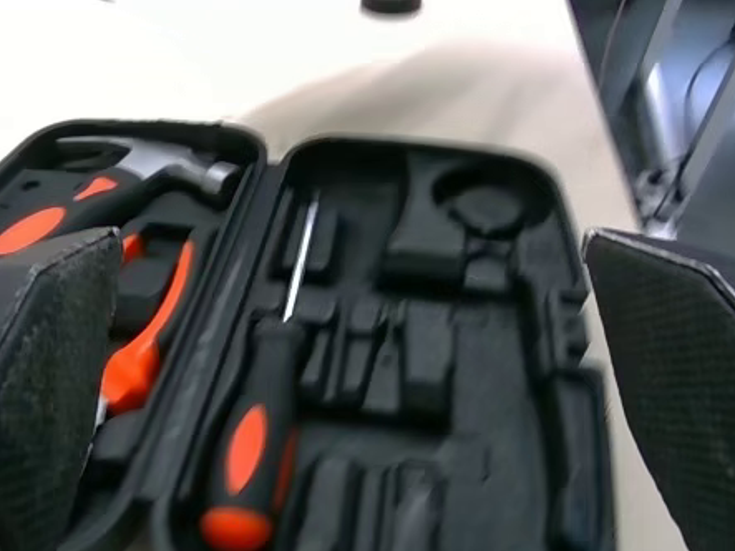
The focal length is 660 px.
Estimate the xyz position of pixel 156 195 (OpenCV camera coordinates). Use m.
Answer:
(-0.110, -0.042, 0.334)

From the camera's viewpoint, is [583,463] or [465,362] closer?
[583,463]

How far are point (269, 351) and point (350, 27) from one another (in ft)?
1.229

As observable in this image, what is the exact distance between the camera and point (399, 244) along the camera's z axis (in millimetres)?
303

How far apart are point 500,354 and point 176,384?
132 millimetres

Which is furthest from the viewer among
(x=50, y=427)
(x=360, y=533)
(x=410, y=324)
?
(x=410, y=324)

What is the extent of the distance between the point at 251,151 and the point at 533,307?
0.176 metres

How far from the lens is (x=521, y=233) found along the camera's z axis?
0.323 m

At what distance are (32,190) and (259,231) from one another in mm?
128

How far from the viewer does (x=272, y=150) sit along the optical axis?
0.404 m

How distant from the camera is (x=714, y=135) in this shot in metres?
1.382

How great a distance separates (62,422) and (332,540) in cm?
15.1

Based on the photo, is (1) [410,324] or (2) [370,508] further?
(1) [410,324]

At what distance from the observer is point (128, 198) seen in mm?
318

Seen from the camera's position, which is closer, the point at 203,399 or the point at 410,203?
the point at 203,399

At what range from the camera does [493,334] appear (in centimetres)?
28.4

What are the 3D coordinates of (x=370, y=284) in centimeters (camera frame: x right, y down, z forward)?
(0.1, 0.4, 30.1)

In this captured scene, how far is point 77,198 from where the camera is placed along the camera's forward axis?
0.312 metres

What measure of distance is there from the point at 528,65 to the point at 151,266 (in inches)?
12.95

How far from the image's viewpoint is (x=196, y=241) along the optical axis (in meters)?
0.297

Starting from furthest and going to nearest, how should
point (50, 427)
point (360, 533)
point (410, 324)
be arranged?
point (410, 324) → point (360, 533) → point (50, 427)

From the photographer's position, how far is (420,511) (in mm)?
209

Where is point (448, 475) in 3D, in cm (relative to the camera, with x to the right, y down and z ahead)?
(2.9, 7.1, 23.2)
